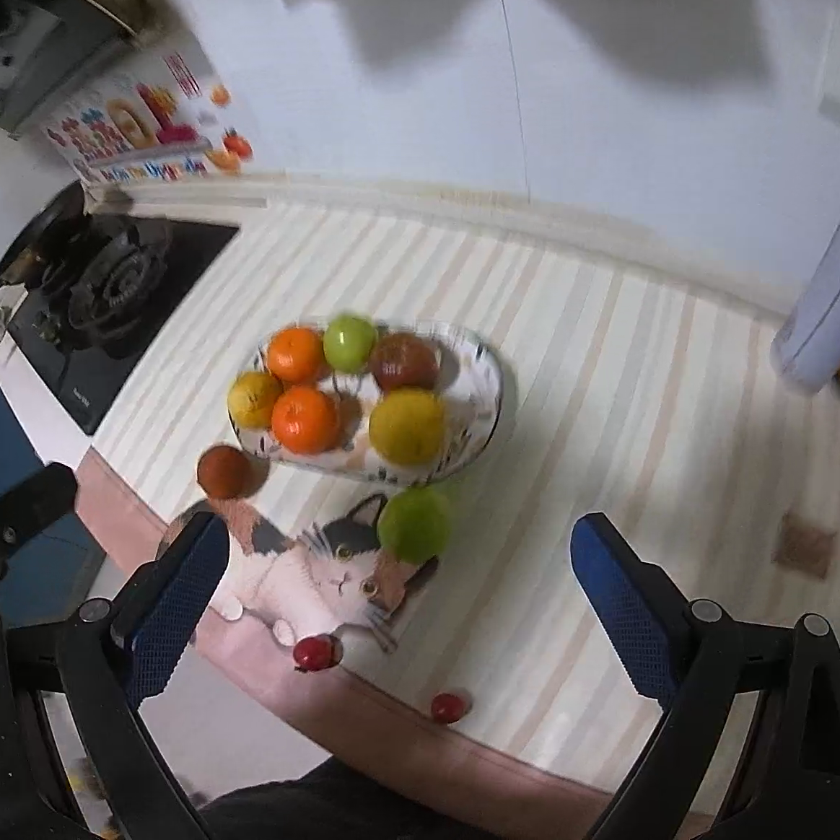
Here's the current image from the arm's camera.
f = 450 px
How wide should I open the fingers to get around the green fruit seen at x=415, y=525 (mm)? Approximately 54 millimeters.
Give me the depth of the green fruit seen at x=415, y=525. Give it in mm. Approximately 317 millimeters.
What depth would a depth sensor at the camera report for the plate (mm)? Approximately 404 millimeters.
